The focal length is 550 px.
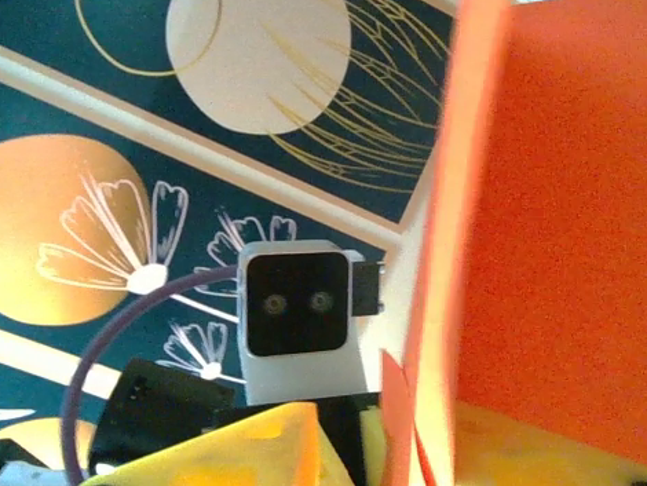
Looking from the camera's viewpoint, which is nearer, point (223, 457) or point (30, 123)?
point (223, 457)

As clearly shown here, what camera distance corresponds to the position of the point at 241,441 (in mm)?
77

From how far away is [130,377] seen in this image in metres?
0.278

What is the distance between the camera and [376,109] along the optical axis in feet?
2.534

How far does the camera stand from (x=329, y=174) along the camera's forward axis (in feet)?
2.553

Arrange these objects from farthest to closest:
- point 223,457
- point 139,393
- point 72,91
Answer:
1. point 72,91
2. point 139,393
3. point 223,457

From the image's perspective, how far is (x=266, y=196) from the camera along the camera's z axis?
77.5 centimetres

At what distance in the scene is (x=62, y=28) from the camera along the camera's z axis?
28.61 inches

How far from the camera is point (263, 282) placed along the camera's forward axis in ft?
0.693

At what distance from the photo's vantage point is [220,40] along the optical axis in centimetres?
74.6

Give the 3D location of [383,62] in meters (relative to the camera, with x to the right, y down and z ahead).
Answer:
(0.086, -0.258, 0.766)

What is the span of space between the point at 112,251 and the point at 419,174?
1.462 feet

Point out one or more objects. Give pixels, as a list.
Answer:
- paper [632,196]

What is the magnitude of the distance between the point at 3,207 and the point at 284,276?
0.683m

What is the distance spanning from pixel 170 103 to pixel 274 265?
23.84 inches

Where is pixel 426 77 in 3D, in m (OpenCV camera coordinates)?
(0.149, -0.239, 0.772)

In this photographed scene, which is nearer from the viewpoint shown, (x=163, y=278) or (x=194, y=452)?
(x=194, y=452)

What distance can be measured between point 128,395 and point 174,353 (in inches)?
20.87
